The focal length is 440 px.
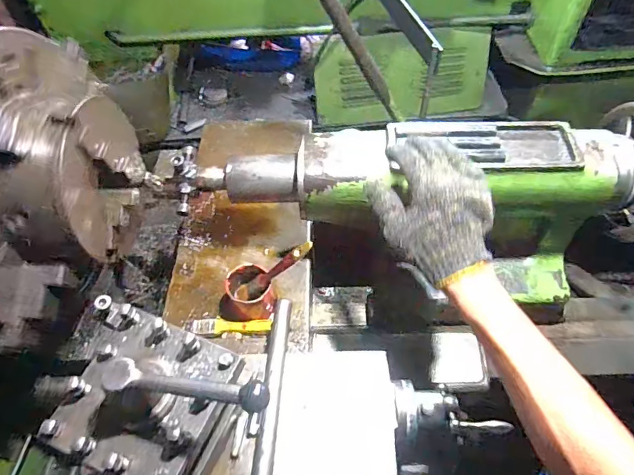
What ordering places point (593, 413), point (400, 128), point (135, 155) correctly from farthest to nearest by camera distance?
point (135, 155) → point (400, 128) → point (593, 413)

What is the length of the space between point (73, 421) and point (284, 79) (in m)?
1.600

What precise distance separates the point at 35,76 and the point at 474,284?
60.0 cm

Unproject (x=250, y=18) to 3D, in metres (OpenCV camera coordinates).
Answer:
(-0.250, -0.826, 1.633)

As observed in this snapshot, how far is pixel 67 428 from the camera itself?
16.81 inches

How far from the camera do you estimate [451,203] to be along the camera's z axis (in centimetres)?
41.2

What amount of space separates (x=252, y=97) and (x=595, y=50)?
1283 mm

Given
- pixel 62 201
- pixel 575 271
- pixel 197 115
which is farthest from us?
pixel 197 115

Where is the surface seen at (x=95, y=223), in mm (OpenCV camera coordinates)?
(-285, -19, 585)

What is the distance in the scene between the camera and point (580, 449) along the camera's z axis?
338mm

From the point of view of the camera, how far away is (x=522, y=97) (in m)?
1.558

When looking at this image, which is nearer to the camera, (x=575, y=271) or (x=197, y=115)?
(x=575, y=271)

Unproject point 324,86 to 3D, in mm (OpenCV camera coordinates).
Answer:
(30, -560, 1606)

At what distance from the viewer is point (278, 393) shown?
0.511 metres

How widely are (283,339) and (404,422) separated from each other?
0.168m

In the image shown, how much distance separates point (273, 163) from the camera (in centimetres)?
61.6

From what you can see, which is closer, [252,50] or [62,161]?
[62,161]

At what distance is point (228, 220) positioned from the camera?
2.446 feet

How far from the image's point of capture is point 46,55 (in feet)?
1.970

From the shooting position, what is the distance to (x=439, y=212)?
411 millimetres

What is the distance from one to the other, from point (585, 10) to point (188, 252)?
1371mm

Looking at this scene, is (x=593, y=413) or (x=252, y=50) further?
(x=252, y=50)

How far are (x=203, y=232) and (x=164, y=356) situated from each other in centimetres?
30.0
